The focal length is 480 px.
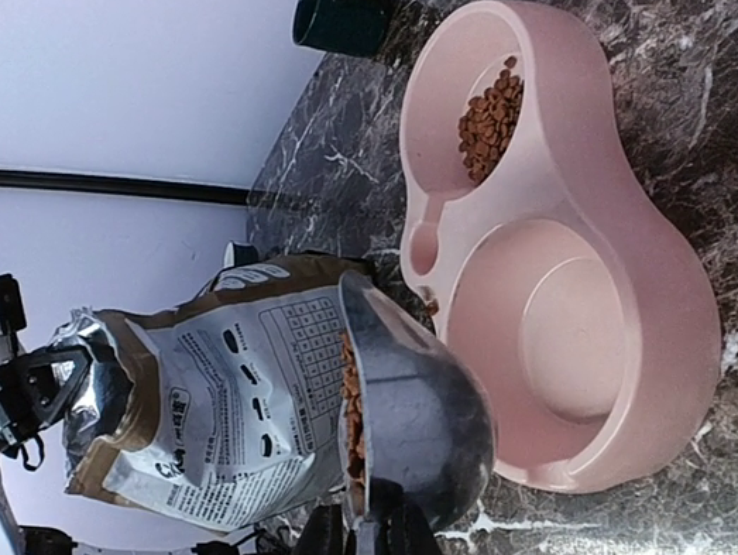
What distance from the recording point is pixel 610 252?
7.03 inches

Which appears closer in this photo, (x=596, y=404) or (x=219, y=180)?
(x=596, y=404)

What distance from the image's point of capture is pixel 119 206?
3.186 feet

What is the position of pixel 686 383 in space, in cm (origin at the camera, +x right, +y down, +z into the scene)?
(13.1, 4.4, 16.8)

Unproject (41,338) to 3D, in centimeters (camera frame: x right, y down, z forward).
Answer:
(-65.2, 12.1, 80.8)

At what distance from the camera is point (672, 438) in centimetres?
17.5

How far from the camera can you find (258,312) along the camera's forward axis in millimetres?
356

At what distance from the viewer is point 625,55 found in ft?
0.724

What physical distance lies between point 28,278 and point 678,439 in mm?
1066

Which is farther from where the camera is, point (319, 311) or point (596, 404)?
point (319, 311)

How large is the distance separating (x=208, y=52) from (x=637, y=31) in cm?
63.9

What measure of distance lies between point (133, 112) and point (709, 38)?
859 millimetres

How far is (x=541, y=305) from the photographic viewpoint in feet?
0.890

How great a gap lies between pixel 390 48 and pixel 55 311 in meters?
0.815

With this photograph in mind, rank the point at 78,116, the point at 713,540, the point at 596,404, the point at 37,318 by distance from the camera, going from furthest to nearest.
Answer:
the point at 37,318, the point at 78,116, the point at 596,404, the point at 713,540

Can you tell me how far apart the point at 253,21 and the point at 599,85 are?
55.3 centimetres

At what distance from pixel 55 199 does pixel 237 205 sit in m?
0.429

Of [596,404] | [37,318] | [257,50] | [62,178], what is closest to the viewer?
[596,404]

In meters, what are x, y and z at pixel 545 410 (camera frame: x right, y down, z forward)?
(0.102, 0.076, 0.260)

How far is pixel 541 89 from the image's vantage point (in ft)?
0.715

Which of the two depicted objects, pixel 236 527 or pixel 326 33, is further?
pixel 326 33

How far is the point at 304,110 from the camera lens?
2.347 feet

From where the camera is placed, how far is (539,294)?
0.892 feet
